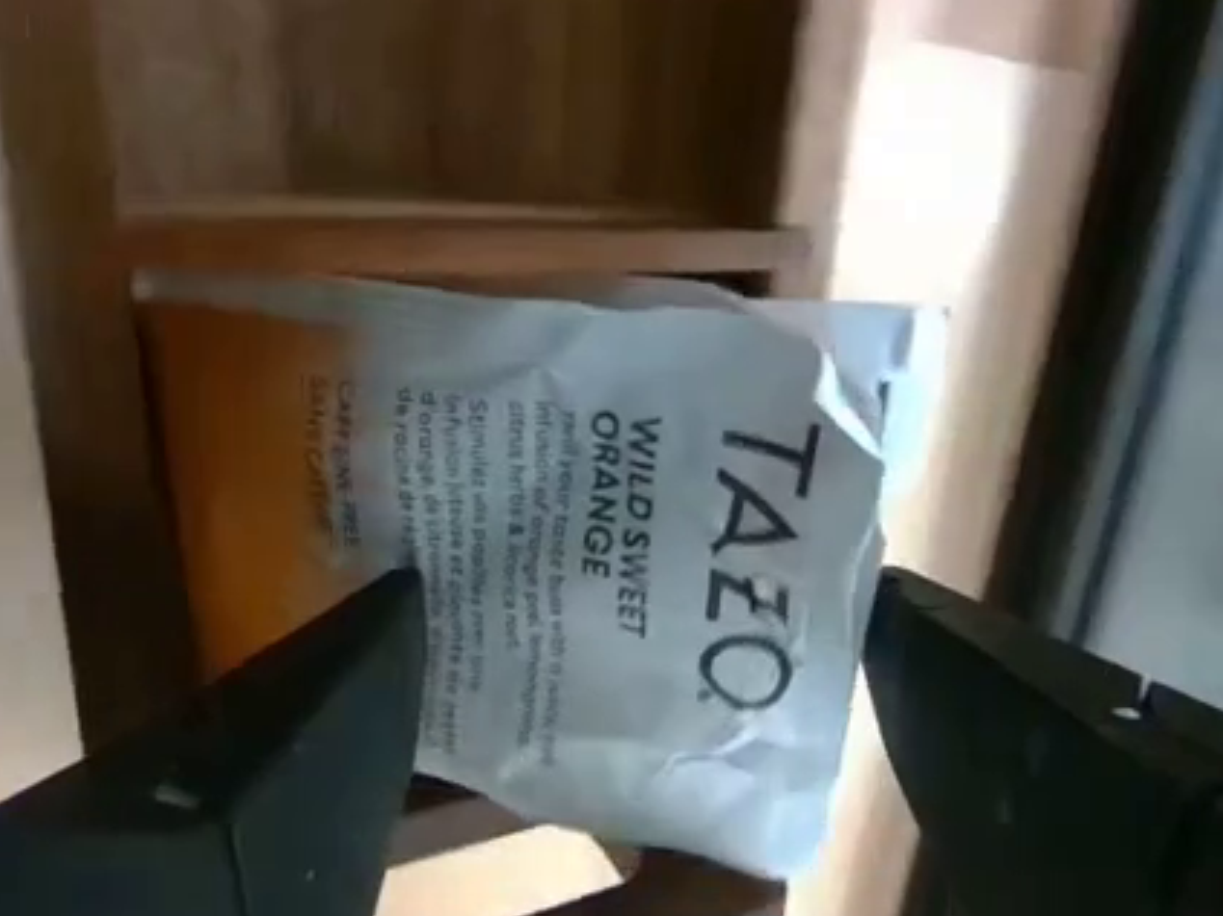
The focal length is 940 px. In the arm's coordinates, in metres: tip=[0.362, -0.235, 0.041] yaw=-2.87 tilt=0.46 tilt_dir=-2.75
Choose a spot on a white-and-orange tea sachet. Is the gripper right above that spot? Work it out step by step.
White-and-orange tea sachet: at (625, 625)
Spot straight below the gripper: (666, 622)
Error right in the image ≈ -0.008 m
Error up in the image ≈ 0.004 m
Image right, in the arm's axes = (cos(yaw), sin(yaw)) = (cos(-2.87), sin(-2.87)) = (-0.963, -0.268)
Image up, in the arm's axes = (-sin(yaw), cos(yaw)) = (0.268, -0.963)
Move = error right × image right + error up × image up = -0.008 × (-0.963, -0.268) + 0.004 × (0.268, -0.963) = (0.009, -0.002) m
Target = tip + move = (0.362, -0.235) + (0.009, -0.002) = (0.371, -0.237) m
Distance to move = √(0.009² + (-0.002)²) = 0.009 m
Lined up (within 0.02 m)? 0.009 < 0.02, so yes
